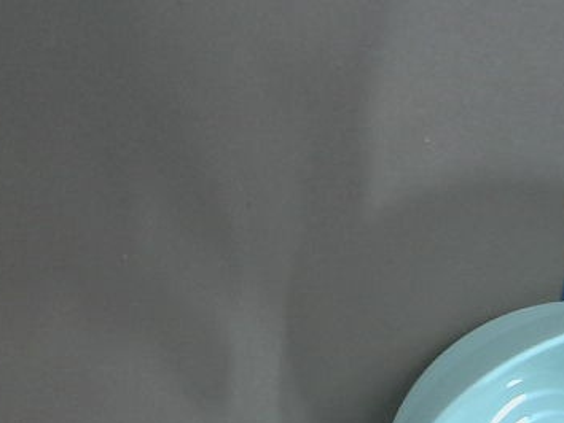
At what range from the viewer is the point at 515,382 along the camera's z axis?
0.647 feet

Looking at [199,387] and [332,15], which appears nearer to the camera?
[332,15]

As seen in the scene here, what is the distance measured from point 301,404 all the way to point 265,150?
7.1cm

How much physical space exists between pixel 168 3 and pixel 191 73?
0.017m

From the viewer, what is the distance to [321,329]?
19.8cm

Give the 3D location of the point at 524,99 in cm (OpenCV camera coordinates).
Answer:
(6.2, -2.9, 18.6)

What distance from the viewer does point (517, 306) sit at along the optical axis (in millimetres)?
198

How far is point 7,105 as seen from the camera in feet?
0.604

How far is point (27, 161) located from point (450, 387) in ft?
0.375

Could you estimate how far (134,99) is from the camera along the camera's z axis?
18.4 centimetres

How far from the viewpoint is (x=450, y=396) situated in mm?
158

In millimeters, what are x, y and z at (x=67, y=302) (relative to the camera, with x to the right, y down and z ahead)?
(-54, 23, 195)

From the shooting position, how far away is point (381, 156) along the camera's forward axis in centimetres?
18.8

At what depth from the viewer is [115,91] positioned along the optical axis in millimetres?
184

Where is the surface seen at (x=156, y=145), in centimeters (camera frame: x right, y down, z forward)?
(-3.0, -1.6, 18.7)

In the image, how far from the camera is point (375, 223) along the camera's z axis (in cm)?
19.2

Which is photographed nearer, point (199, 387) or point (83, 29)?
point (83, 29)

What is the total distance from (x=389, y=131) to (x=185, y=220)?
0.185 ft

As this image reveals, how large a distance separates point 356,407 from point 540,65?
104 mm

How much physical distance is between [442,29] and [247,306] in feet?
0.284
